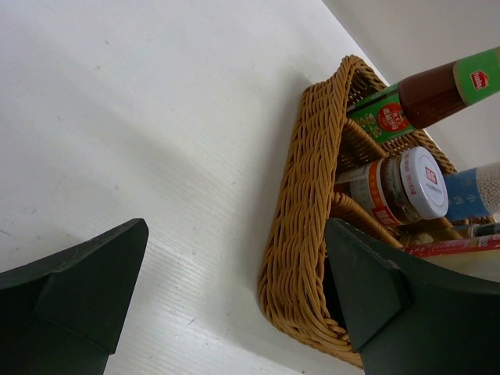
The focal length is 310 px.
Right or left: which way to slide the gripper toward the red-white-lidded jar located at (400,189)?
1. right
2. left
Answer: 1
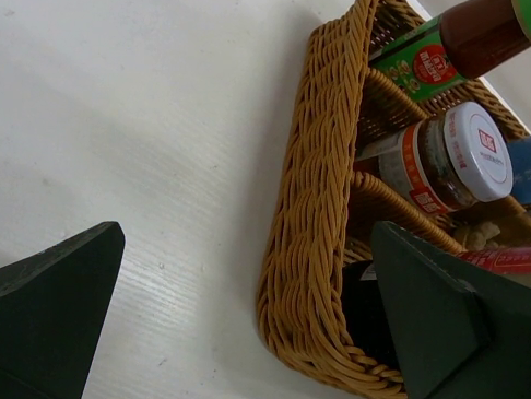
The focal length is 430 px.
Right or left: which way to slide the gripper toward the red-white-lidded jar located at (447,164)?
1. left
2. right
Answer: 2
